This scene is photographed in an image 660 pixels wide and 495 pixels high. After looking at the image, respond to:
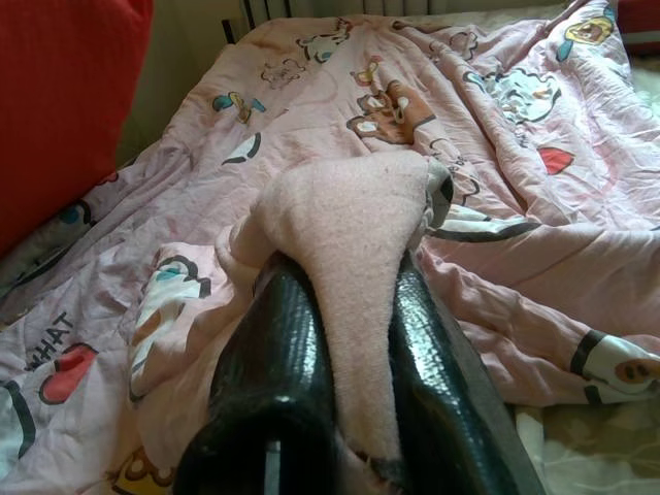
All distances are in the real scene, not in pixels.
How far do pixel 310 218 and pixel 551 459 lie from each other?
0.375m

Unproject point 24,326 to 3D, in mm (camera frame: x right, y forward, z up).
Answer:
(-347, 468, -96)

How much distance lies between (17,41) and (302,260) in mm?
477

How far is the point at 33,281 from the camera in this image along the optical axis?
0.573 metres

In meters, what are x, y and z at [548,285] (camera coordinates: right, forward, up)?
(0.207, 0.381, -0.040)

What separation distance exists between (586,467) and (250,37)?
116.3cm

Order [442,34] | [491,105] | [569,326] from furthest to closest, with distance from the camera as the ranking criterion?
[442,34], [491,105], [569,326]

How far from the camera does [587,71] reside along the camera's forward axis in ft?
2.402

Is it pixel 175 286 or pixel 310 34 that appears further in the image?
pixel 310 34

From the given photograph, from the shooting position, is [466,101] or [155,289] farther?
[466,101]

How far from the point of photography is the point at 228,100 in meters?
0.819

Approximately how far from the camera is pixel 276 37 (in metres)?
1.097

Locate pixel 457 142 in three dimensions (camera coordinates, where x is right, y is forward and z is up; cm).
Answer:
(20.7, 65.0, 15.9)

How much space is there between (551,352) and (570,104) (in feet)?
1.766

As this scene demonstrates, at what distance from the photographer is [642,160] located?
557 millimetres

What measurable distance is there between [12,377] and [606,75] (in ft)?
3.163

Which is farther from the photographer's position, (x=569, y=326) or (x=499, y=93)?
(x=499, y=93)

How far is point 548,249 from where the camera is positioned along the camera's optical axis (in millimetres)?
382

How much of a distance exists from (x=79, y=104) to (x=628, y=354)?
63.1 centimetres

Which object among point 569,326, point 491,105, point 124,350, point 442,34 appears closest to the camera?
point 569,326

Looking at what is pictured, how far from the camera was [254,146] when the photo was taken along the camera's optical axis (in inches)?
27.49

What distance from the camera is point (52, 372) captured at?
431 mm

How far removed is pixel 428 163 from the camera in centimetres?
8.2
